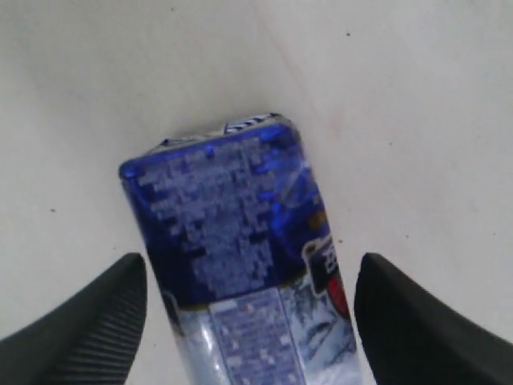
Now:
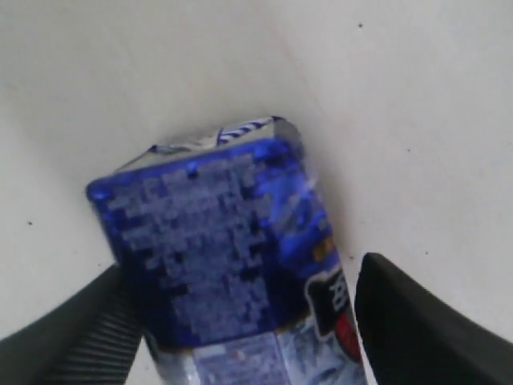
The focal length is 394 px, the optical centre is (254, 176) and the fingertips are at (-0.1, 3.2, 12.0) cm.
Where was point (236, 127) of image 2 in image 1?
[240, 122]
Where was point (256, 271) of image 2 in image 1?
[263, 235]
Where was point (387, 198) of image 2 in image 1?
[372, 186]
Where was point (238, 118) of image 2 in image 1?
[240, 116]
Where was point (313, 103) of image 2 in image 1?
[308, 100]
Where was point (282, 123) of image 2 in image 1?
[280, 117]
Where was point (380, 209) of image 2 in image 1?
[366, 196]
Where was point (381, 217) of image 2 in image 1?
[368, 204]
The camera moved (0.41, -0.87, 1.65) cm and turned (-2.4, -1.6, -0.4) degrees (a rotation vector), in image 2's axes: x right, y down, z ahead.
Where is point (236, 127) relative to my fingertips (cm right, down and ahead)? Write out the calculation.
In image 1: (240, 122)
Lens distortion: small
With the camera's turn undone = (240, 122) rotated by (2.4, 1.6, 0.4) degrees = (251, 105)
Shift in y = 105 - 127 = -22 px
Pixels from centre = 105 - 176 = -71 px
Depth = (focal length × move down - pixels from centre × move ahead) / shift = (394 × (-0.87) - (-71) × 1.65) / (-22) = (-342.78 - (-117.15)) / (-22) = -225.63 / (-22) = 10.3 cm
Right of the camera = (x - centre x) × depth / focal length = (236 - 254) × 10.3 / 394 = -0.5 cm
Down from the camera = (y - centre y) × depth / focal length = (127 - 176) × 10.3 / 394 = -1.3 cm
Offset = (right, down, depth) - fingertips = (-0.5, -1.3, 10.3) - (-0.1, 3.2, 12.0) = (-0.4, -4.5, -1.7) cm
Between the fingers? no
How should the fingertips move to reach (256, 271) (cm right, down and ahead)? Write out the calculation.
In image 1: (263, 235)
Lens distortion: small
With the camera's turn undone = (263, 235) rotated by (2.4, 1.6, 0.4) degrees = (274, 218)
Shift in y = 218 - 271 = -53 px
Pixels from centre = 218 - 176 = 42 px
Depth = (focal length × move down - pixels from centre × move ahead) / shift = (394 × (-0.87) - 42 × 1.65) / (-53) = (-342.78 - 69.3) / (-53) = -412.08 / (-53) = 7.8 cm
Right of the camera = (x - centre x) × depth / focal length = (256 - 254) × 7.8 / 394 = 0.0 cm
Down from the camera = (y - centre y) × depth / focal length = (271 - 176) × 7.8 / 394 = 1.9 cm
Offset = (right, down, depth) - fingertips = (0.0, 1.9, 7.8) - (-0.1, 3.2, 12.0) = (0.1, -1.3, -4.2) cm
Between the fingers? no
